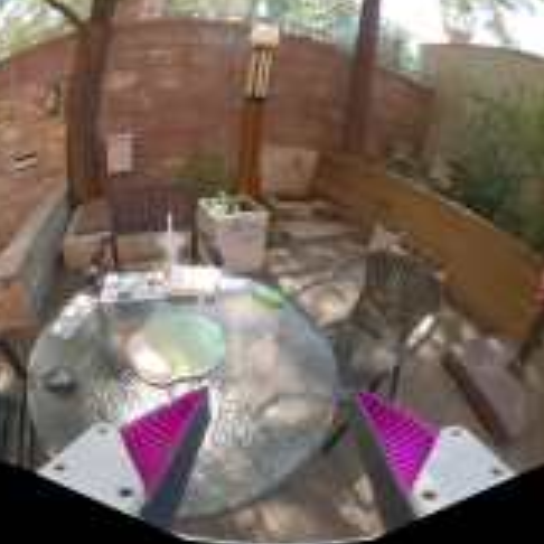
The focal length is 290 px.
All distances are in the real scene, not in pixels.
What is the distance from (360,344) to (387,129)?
4477 millimetres

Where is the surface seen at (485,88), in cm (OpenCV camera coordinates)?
(365.0, -325.8, 320.8)

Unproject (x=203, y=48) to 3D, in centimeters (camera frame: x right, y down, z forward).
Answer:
(-85.1, -272.6, 270.4)

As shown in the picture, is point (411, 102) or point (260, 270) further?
point (411, 102)

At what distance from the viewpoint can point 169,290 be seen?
0.831 meters

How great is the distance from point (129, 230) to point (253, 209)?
1123mm

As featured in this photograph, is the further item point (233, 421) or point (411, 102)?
point (411, 102)

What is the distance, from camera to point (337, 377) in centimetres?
65.1

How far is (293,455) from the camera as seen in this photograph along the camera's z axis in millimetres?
472

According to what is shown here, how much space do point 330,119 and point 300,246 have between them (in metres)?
2.284

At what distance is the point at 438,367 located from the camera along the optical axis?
5.562 ft

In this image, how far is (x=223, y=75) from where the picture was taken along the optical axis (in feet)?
9.875

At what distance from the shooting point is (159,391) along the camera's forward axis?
552 mm

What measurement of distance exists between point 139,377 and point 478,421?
1.854 m

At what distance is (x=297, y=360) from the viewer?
0.684 meters

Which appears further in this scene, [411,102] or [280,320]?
[411,102]

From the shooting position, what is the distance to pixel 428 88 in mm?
4235

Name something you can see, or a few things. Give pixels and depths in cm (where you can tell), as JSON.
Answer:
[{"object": "round glass table", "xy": [256, 414]}, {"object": "brick wall", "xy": [189, 95], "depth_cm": 299.9}, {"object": "white planter", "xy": [233, 230], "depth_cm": 211.7}, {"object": "mouse", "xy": [62, 381], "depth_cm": 47.7}, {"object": "wooden bench", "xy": [475, 263], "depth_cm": 215.1}, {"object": "pale green round mat", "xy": [176, 340], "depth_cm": 68.4}]
